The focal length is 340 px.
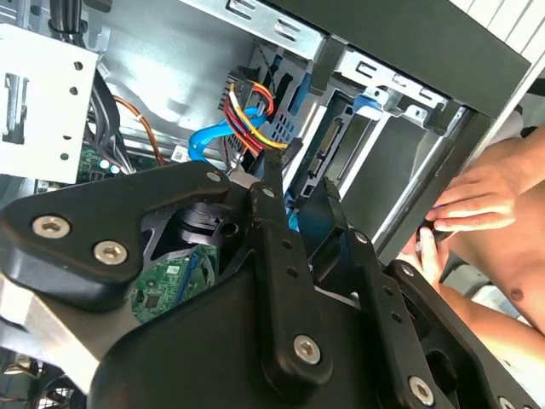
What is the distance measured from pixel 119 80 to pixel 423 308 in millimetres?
283

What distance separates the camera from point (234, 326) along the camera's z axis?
6.9 cm

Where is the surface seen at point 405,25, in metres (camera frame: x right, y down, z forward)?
(0.062, -0.082, 0.155)

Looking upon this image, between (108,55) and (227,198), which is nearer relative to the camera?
(227,198)

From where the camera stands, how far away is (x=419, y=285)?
0.363 feet

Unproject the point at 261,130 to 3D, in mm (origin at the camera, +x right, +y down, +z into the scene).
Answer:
(-8, -55, 260)

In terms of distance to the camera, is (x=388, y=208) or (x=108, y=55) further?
(x=108, y=55)

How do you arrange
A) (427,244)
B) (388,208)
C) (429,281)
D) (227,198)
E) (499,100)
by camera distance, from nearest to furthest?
(227,198), (499,100), (388,208), (427,244), (429,281)

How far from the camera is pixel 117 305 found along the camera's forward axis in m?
0.07

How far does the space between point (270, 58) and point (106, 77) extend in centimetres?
13.5

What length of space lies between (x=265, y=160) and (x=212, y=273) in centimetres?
23.3

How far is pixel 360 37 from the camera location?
151mm

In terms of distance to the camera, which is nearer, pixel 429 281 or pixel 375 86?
pixel 375 86

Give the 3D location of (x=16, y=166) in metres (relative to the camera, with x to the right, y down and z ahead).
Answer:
(-0.108, -0.015, 0.142)

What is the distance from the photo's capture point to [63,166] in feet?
0.49

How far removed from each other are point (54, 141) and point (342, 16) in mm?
133

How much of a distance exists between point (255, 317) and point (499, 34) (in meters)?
0.47

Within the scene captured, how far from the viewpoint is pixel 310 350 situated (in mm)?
64

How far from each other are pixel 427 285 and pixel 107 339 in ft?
0.32

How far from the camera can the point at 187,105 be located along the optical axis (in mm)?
313

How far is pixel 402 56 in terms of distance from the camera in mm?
163

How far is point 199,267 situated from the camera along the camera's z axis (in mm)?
372

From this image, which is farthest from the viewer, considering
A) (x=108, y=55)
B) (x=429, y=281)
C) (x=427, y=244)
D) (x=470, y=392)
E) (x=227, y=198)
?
(x=429, y=281)
